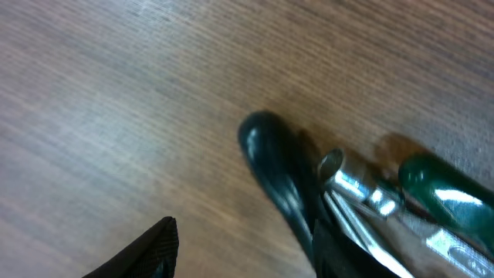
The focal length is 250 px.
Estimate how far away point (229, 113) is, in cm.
11.1
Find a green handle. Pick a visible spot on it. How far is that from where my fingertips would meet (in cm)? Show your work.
Where the fingertips would meet: at (244, 230), depth ≈ 9.5 cm
Green handle: at (455, 198), depth ≈ 9.0 cm
Ahead = object depth − fingertip depth = 9.0 − 9.5 = -0.5 cm
Right of the fingertips ≈ 7.7 cm
Down from the fingertips ≈ -1.3 cm
Total distance = √(ahead² + right² + down²) = √((-0.5)² + 7.7² + (-1.3)²) = 7.8 cm
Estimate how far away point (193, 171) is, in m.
0.12
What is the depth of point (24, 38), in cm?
11.9
